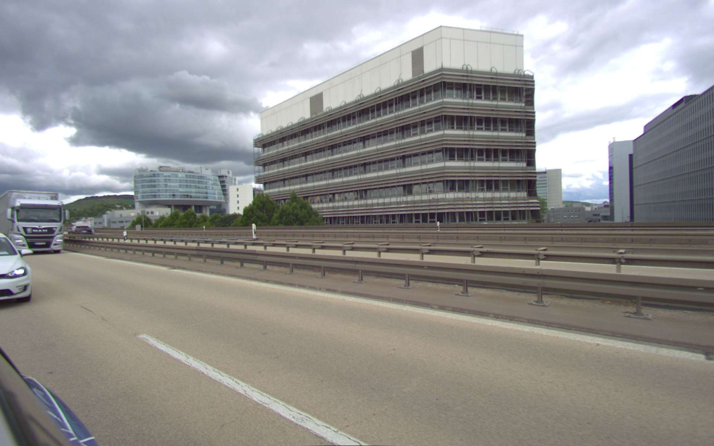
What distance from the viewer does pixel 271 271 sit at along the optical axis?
11416 millimetres

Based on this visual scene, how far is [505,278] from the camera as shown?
20.4 feet

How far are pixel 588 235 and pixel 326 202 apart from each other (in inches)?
2074

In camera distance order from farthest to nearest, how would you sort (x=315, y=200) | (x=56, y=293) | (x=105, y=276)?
(x=315, y=200)
(x=105, y=276)
(x=56, y=293)

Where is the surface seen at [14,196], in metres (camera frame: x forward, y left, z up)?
(24.97, 22.68, 1.65)

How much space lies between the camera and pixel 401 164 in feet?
184

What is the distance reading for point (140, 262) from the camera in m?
16.3

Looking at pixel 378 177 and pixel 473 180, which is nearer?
pixel 473 180

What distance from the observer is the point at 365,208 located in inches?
2368

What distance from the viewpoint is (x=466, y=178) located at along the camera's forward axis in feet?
164

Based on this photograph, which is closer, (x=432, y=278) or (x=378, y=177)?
(x=432, y=278)

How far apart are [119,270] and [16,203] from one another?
15.7 m

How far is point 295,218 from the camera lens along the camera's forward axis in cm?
4654

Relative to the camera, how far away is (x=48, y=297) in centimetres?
835

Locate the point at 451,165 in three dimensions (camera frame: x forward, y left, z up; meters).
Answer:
(50.74, -13.69, 7.43)

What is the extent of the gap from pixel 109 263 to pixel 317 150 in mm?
57016

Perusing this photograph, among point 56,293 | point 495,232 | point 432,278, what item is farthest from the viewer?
point 495,232

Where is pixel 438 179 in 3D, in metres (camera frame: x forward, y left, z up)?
(49.78, -11.74, 5.54)

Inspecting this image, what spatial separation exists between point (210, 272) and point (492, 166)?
1901 inches

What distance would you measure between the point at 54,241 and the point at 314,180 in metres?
50.7

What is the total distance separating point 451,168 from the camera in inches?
1953

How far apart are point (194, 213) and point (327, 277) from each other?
232ft
